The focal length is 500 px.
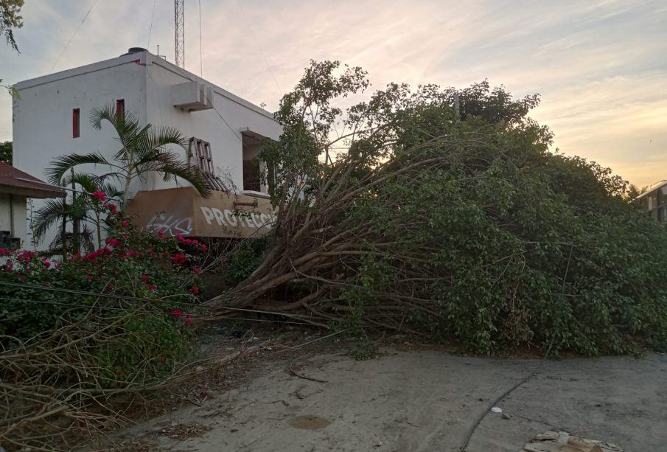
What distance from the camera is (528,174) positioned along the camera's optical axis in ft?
25.6

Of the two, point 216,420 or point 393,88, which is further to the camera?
point 393,88

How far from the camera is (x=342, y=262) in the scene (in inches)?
349

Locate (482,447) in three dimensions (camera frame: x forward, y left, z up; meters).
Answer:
(4.04, -1.21, -1.80)

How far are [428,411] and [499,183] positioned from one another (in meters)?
3.76

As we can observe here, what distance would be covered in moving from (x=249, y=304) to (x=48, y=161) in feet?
27.0

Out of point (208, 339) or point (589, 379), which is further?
point (208, 339)

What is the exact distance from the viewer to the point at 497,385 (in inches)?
225

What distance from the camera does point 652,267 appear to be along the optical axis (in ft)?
23.3

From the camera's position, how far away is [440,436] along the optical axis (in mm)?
4312

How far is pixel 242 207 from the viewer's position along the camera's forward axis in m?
13.4

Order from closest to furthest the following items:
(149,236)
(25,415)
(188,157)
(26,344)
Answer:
(25,415), (26,344), (149,236), (188,157)

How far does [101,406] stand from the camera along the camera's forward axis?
15.2 feet

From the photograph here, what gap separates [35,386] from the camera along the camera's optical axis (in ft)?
13.3

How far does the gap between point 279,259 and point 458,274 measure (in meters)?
3.66

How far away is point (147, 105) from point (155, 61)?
4.07 ft

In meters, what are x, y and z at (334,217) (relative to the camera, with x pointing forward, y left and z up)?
(9.45, -0.01, 0.15)

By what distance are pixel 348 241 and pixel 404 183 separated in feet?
4.60

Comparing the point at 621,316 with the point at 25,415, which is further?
the point at 621,316

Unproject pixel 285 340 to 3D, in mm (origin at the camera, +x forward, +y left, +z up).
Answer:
(8711, 839, -2001)

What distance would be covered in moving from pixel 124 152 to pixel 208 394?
744cm

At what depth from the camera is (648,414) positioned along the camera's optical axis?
4648 millimetres

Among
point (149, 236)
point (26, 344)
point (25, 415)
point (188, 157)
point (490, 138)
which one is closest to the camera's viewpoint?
point (25, 415)
